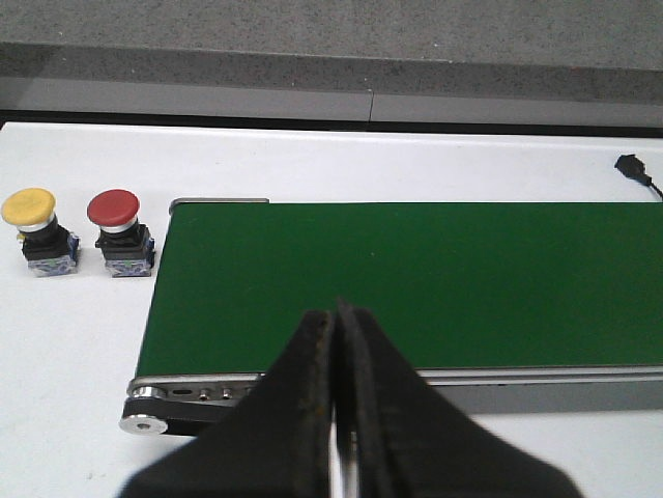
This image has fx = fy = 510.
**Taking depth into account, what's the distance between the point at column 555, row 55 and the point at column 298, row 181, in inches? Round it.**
Roughly 12 in

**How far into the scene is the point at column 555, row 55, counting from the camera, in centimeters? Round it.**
Roughly 55 cm

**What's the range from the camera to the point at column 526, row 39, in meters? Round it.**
Roughly 0.57 m

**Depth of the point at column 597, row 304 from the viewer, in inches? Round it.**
Roughly 14 in

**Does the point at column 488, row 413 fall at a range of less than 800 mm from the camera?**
Yep

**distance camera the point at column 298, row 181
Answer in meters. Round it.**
Roughly 0.54 m

